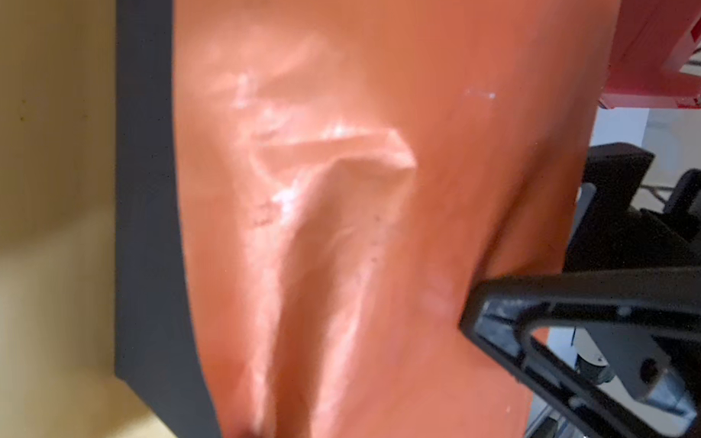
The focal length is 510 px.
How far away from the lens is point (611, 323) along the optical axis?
0.494 ft

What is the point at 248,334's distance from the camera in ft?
0.283

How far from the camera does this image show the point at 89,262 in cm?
12.9

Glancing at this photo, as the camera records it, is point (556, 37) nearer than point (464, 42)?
No

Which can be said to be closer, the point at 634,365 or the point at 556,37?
the point at 556,37

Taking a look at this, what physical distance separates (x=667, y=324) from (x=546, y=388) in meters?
0.034

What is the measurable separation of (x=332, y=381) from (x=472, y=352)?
6.5 centimetres

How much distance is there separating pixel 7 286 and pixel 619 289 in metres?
0.154

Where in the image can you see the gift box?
[142,128]

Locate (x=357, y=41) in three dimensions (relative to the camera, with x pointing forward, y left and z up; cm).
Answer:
(7.6, 0.0, 2.4)

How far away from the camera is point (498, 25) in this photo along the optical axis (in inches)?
4.06

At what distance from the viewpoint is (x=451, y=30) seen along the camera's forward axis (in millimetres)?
92

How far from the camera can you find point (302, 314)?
9.3 centimetres

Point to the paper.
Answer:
[384, 48]

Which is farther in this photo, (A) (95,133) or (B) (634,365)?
(B) (634,365)

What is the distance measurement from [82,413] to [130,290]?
0.130ft

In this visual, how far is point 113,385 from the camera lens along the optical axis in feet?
0.478

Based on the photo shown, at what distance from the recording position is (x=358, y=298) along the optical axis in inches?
3.90

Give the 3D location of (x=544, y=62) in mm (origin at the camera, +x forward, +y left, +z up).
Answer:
(124, -41, 33)
